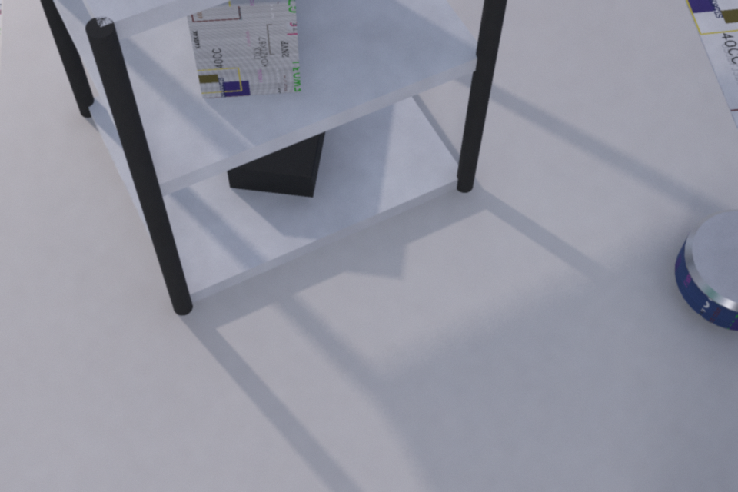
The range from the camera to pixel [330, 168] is 79 centimeters.
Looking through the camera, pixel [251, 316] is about 74 centimeters away.
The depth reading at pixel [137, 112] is 55 centimeters.
